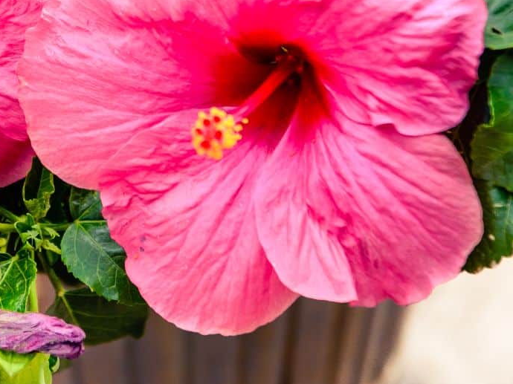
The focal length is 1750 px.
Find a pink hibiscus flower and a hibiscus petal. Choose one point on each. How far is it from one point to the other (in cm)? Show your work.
Pink hibiscus flower: pixel (265, 95), depth ≈ 50.8 cm
Hibiscus petal: pixel (118, 67), depth ≈ 50.3 cm
Offset in the image plane ≈ 4.4 cm
Depth offset = 50.8 − 50.3 = 0.5 cm
Distance = √(offset in the image plane² + depth offset²) = √(4.4² + 0.5²) = 4.4 cm
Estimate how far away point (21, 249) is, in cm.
52.3
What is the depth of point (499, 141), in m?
0.491
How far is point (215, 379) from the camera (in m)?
0.736
